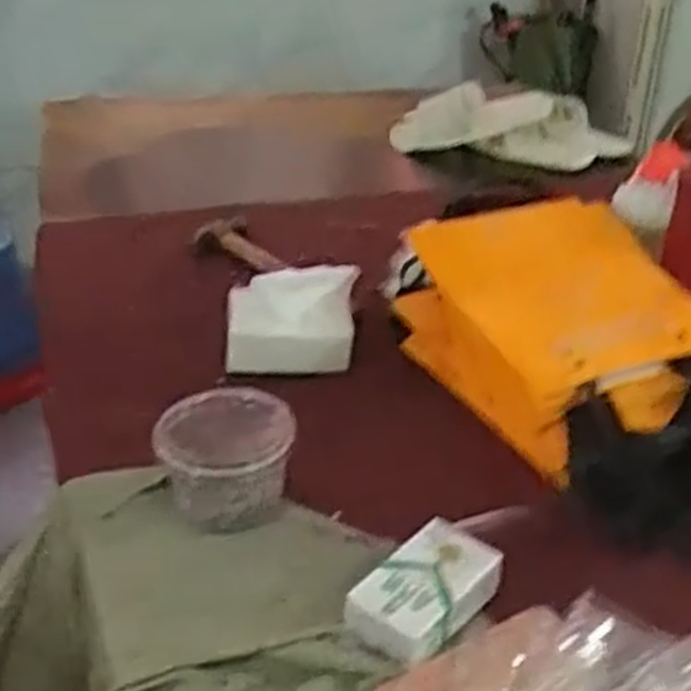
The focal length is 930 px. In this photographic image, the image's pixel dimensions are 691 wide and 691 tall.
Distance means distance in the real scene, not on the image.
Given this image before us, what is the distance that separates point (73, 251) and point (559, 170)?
0.72 metres

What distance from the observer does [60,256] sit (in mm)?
1211

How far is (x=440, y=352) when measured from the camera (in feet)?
3.24

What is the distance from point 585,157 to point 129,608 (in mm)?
1027

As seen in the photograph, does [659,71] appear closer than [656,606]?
No

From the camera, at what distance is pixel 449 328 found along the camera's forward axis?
38.54 inches

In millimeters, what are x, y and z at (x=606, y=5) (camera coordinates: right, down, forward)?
(551, -719, 1976)

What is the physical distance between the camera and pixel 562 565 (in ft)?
2.38

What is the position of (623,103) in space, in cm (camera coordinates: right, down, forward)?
(61.4, -53.4, 206.2)

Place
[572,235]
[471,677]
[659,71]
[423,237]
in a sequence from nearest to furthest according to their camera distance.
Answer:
[471,677] < [572,235] < [423,237] < [659,71]

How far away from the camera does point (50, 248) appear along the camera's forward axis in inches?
48.84

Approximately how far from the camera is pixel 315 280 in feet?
3.06

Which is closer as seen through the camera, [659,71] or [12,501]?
[12,501]

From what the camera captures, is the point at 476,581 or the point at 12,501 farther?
the point at 12,501

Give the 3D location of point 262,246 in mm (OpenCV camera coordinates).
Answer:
(-107, -128, 1206)

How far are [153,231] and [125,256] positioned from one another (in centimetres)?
6.1

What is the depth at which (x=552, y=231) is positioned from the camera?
3.050ft

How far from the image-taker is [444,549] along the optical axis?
704 millimetres

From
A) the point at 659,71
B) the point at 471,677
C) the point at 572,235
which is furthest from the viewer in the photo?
the point at 659,71

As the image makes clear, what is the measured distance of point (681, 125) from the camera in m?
1.97

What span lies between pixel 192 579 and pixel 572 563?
29.8cm

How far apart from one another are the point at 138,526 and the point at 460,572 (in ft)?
0.90

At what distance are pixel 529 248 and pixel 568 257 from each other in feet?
0.13
